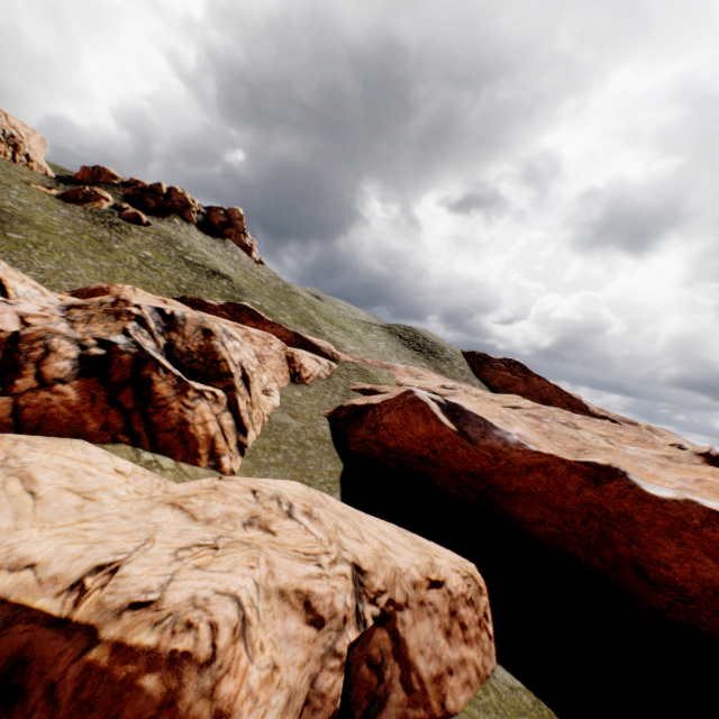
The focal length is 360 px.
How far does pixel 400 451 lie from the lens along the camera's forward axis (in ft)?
75.7

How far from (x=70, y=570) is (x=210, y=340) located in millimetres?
12965

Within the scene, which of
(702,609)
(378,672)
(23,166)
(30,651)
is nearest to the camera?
(30,651)

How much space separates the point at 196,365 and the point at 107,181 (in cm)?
6404

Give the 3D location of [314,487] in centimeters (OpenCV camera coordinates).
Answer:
(-240, 672, 1894)

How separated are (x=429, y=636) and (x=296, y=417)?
1595 centimetres

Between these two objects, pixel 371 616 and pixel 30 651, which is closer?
pixel 30 651

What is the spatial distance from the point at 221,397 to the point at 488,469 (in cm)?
1514

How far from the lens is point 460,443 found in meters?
20.8

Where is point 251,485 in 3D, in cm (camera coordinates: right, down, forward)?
(-393, 459, 1305)

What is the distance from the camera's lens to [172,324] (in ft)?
60.1

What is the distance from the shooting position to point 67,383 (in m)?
13.4

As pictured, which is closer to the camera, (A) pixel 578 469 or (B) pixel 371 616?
(B) pixel 371 616

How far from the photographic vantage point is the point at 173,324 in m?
18.4

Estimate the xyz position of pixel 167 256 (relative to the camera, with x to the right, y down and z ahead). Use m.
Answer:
(-25.46, -13.66, 47.78)

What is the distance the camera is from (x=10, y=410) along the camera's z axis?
39.5 ft

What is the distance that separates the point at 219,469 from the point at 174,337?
695cm

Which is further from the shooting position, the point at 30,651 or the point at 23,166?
the point at 23,166

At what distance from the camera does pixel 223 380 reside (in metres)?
18.8

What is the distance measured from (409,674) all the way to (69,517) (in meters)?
10.7

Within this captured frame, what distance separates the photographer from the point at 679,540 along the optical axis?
16922 mm

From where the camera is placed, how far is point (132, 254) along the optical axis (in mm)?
43125

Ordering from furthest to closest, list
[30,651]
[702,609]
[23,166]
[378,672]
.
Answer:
[23,166] → [702,609] → [378,672] → [30,651]
